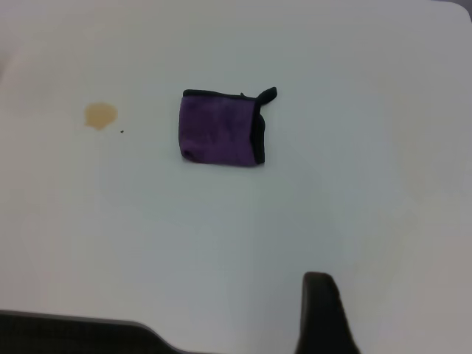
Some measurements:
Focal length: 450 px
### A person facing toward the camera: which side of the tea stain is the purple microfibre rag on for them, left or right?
left

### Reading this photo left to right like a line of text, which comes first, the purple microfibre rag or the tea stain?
the tea stain

